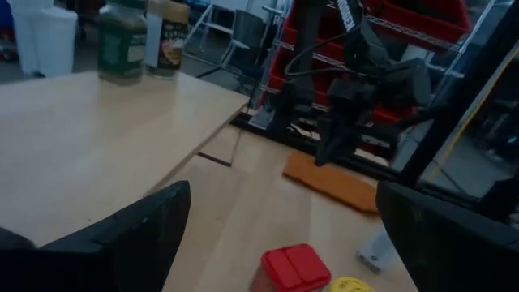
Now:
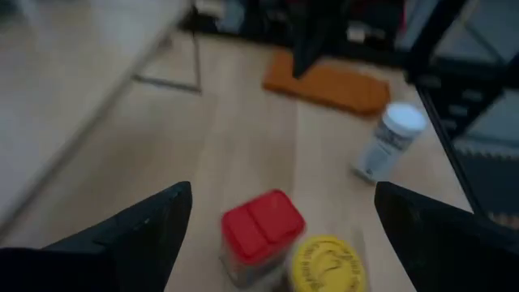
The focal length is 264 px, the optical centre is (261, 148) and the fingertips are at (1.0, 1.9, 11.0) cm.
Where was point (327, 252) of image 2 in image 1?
[356, 289]
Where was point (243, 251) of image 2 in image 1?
[283, 282]
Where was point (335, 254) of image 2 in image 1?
[362, 291]
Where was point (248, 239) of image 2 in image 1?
[286, 275]
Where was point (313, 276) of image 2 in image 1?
out of view
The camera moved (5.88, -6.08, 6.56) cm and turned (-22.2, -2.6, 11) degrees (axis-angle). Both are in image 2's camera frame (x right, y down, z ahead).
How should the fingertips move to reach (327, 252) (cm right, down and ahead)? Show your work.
Same point in image 1: (356, 289)
Lens distortion: small
Without the rotation = (356, 289) rotated by (22.2, 2.6, -11) degrees = (373, 158)
Parallax in y = 158 - 252 = -94 px
Pixels from centre = 158 - 148 = 10 px
Depth = (focal length * move down - pixels from centre * move ahead) / parallax = (264 * (-6.08) - 10 * 6.56) / (-94) = (-1605.12 - 65.6) / (-94) = -1670.72 / (-94) = 17.8 cm
Right of the camera = (x - centre x) * depth / focal length = (327 - 261) * 17.8 / 264 = 4.5 cm
Down from the camera = (y - centre y) * depth / focal length = (252 - 148) * 17.8 / 264 = 7.0 cm
Offset = (right, down, depth) - fingertips = (4.5, 7.0, 17.8) - (1.0, 1.9, 11.0) = (3.5, 5.1, 6.8) cm
Would closing now pinch that exact spot? no
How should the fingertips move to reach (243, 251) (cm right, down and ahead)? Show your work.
Same point in image 1: (283, 282)
Lens distortion: small
Without the rotation = (283, 282) rotated by (22.2, 2.6, -11) degrees = (306, 164)
Parallax in y = 164 - 251 = -87 px
Pixels from centre = 164 - 148 = 16 px
Depth = (focal length * move down - pixels from centre * move ahead) / parallax = (264 * (-6.08) - 16 * 6.56) / (-87) = (-1605.12 - 104.96) / (-87) = -1710.08 / (-87) = 19.7 cm
Right of the camera = (x - centre x) * depth / focal length = (243 - 261) * 19.7 / 264 = -1.3 cm
Down from the camera = (y - centre y) * depth / focal length = (251 - 148) * 19.7 / 264 = 7.7 cm
Offset = (right, down, depth) - fingertips = (-1.3, 7.7, 19.7) - (1.0, 1.9, 11.0) = (-2.3, 5.8, 8.7) cm
Would closing now pinch that exact spot? no
